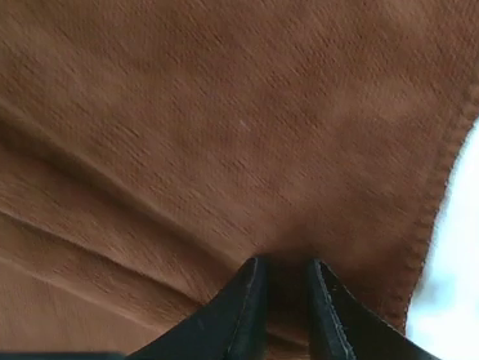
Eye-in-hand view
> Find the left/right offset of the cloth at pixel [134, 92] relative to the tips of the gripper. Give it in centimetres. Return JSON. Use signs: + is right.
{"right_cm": -3.6}
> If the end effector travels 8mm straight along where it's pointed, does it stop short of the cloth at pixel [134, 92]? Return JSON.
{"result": true}
